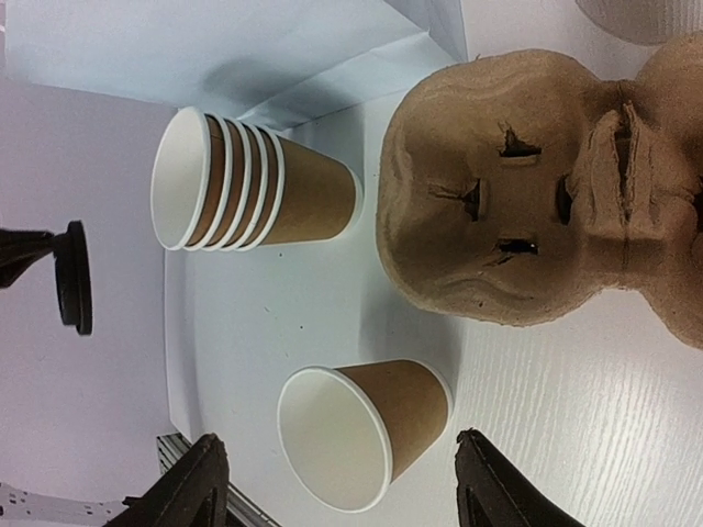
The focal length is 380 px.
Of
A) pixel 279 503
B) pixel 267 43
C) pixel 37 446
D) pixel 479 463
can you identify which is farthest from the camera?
pixel 37 446

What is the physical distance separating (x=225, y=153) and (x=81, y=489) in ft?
2.288

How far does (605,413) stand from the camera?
168 mm

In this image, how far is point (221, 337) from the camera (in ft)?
1.506

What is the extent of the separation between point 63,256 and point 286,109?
0.219m

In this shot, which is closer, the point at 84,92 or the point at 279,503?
the point at 279,503

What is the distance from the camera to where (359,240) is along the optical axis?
298 millimetres

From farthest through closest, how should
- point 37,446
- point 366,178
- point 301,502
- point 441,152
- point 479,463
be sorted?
1. point 37,446
2. point 301,502
3. point 366,178
4. point 441,152
5. point 479,463

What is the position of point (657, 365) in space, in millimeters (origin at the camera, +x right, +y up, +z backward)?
(168, -54, -149)

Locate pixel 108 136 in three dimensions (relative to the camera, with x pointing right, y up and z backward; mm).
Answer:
(-387, 210, -515)

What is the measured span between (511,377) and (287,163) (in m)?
0.193

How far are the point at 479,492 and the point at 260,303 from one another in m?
0.342

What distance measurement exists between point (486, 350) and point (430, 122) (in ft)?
0.471

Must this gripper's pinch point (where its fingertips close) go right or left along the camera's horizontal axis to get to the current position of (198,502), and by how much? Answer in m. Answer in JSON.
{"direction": "left", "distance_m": 0.034}

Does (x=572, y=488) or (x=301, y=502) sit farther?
(x=301, y=502)

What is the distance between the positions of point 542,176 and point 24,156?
0.645 meters

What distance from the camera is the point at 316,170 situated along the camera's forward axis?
0.253 m

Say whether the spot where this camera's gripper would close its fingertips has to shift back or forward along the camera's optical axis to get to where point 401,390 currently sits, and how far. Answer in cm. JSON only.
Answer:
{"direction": "forward", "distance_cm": 11.1}

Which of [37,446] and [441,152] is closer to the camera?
[441,152]

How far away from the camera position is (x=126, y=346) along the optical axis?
1.851 feet

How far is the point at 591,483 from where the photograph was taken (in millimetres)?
167

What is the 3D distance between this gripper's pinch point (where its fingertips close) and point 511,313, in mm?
75

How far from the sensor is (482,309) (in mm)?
131

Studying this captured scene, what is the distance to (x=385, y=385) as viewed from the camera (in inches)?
7.86

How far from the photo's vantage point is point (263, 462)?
1.323ft

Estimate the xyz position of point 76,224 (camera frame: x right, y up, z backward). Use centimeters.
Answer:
(-19.9, 3.0, -23.2)

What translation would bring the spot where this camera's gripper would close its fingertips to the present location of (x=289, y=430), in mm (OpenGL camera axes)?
(-33, -53, -127)
